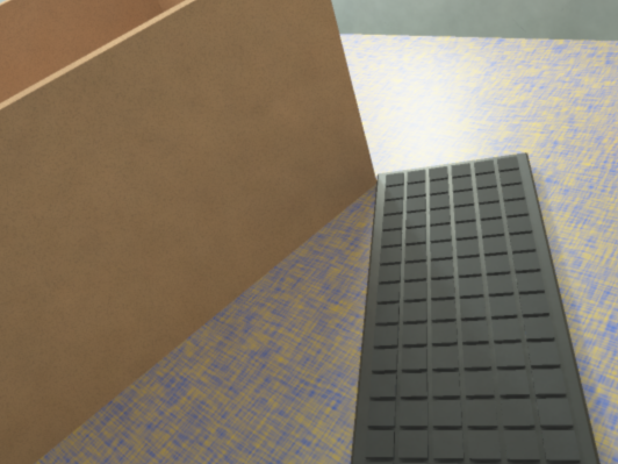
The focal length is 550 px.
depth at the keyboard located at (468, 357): 0.340 m
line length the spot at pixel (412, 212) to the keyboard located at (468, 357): 0.149 m
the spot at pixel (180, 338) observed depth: 0.439 m
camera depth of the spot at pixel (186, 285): 0.424 m
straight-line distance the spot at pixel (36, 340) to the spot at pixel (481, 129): 0.425 m
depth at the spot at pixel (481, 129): 0.539 m
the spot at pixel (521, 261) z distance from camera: 0.384 m
